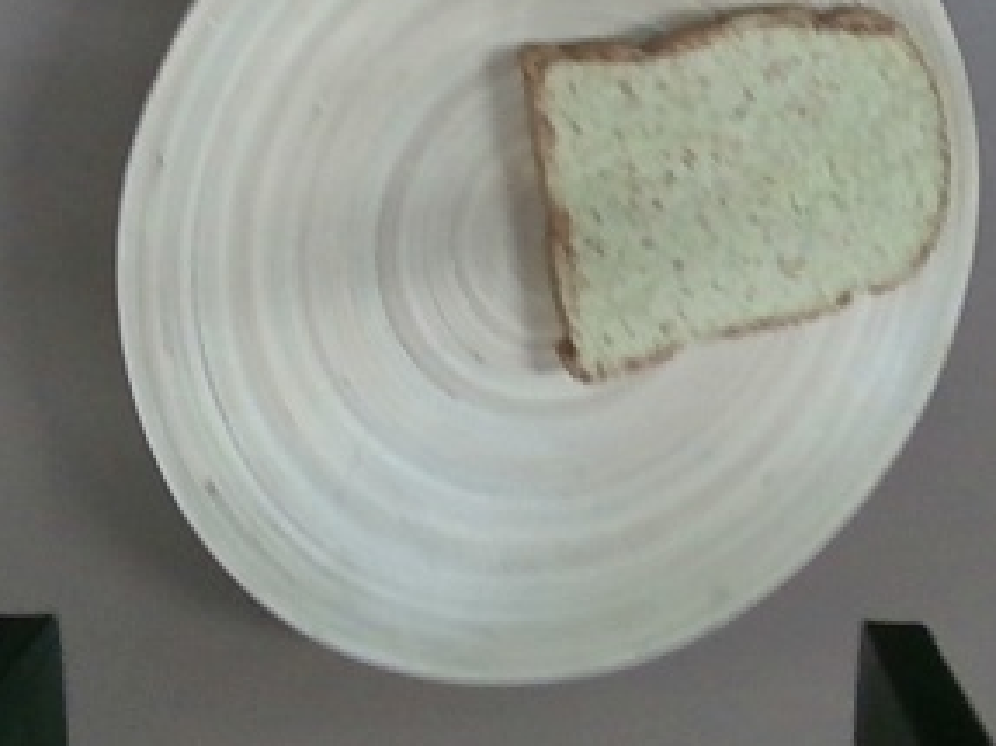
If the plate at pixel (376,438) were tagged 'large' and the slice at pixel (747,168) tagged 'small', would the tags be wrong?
No.

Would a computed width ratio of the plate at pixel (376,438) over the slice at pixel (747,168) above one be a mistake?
No.

